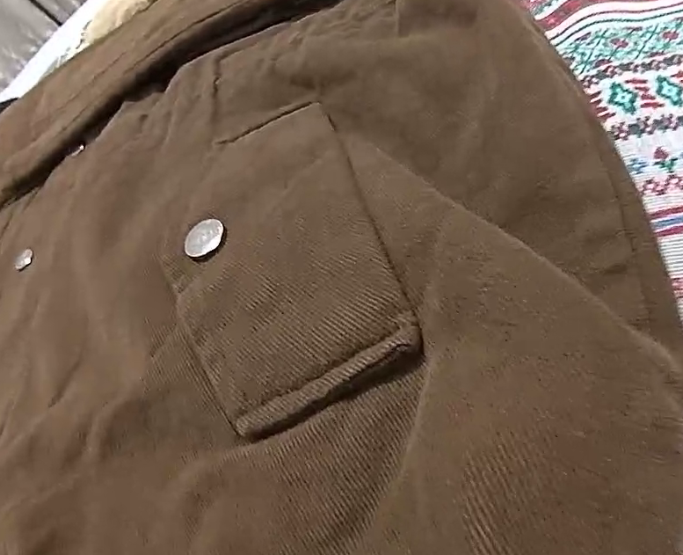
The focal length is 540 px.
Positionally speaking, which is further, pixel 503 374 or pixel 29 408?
pixel 29 408

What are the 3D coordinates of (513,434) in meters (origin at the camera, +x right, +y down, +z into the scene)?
(0.030, 0.027, 0.088)

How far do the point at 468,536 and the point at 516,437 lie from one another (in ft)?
0.064

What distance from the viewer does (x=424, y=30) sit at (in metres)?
0.189

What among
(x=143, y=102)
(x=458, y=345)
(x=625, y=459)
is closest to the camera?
(x=625, y=459)

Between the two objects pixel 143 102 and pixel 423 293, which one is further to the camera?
pixel 143 102

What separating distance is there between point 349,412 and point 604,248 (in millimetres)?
67

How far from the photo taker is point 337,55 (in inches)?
8.26

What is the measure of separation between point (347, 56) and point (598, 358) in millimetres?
162

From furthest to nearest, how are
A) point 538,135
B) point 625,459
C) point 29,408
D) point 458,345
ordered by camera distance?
point 29,408
point 538,135
point 458,345
point 625,459

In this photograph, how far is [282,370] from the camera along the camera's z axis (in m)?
0.125

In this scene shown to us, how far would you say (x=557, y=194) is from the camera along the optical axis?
0.122 m

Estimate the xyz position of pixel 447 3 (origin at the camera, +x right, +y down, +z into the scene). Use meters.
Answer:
(0.035, -0.108, 0.186)

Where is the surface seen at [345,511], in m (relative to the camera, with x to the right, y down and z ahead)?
(0.000, 0.047, 0.102)

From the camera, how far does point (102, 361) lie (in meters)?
0.171

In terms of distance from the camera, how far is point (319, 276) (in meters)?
0.135

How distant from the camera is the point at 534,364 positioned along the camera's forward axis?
0.095 m

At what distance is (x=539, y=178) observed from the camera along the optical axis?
126mm

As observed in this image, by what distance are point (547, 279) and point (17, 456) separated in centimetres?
18.3

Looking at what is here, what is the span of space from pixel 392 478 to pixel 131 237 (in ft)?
0.498

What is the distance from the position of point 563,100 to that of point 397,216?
0.055 meters

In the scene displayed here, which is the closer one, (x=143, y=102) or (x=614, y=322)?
(x=614, y=322)

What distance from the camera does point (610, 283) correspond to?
0.346ft
